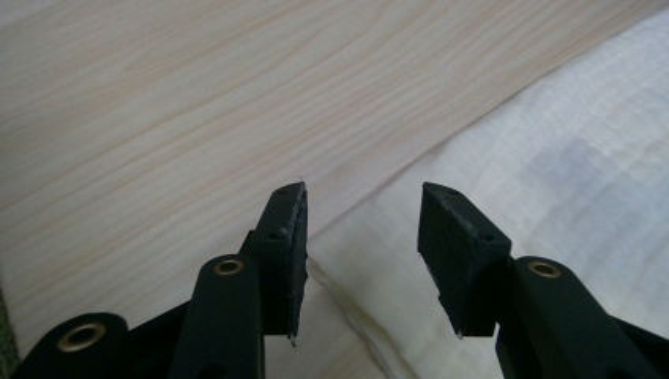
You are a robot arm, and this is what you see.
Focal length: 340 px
<question>How far into the scene is the spot at pixel x=35, y=285, counting from the camera (centimetres)? Roughly is fine. Number only.</question>
<answer>15</answer>
<question>Using depth, how far is the spot at pixel x=49, y=62 from the spot at pixel x=619, y=213 (centimetres)? Roughly is fine. Number only.</question>
<answer>32</answer>
<question>Which of the spot at pixel x=362, y=133 or the spot at pixel x=486, y=354 is the shorter distance from the camera?</question>
<answer>spot at pixel x=486, y=354</answer>
<question>ok so the spot at pixel x=647, y=71 and the spot at pixel x=619, y=213, which one is further away from the camera in this shot</question>
<answer>spot at pixel x=647, y=71</answer>
<question>camera to the spot at pixel x=49, y=62 distance pls
I need it in centimetres. Roughly is fine. Number only.</question>
<answer>21</answer>
<question>Report the depth value at the spot at pixel x=455, y=133. I need it in centimetres. Roughly is fine. Number only.</question>
<answer>17</answer>
